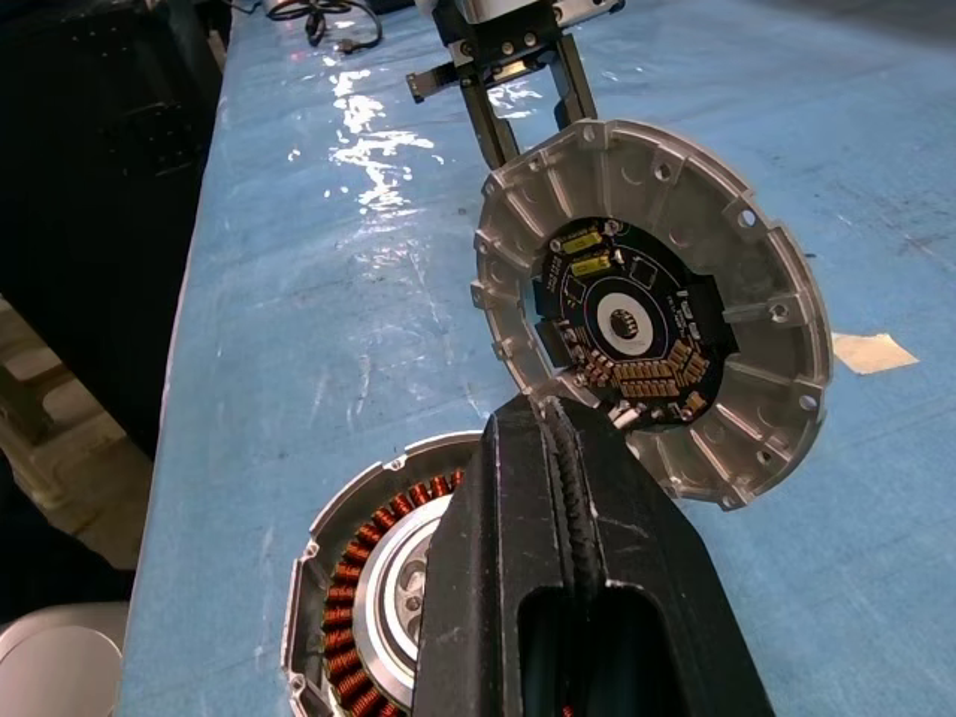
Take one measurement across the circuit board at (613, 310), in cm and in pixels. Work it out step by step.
Actual size ≈ 5.0 cm
Edges: (544, 262), (719, 385)
Size in pixels = √((719 − 544)² + (385 − 262)²) = 214 px
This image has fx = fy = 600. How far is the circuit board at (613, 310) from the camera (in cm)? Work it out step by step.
Depth = focal length × actual size / size in pixels = 600 × 5.0 / 214 = 14.0 cm
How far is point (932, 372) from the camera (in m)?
0.219
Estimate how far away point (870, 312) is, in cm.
24.7
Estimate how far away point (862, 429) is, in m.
0.205
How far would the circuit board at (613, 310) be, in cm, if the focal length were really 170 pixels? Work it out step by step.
Depth = focal length × actual size / size in pixels = 170 × 5.0 / 214 = 4.0 cm
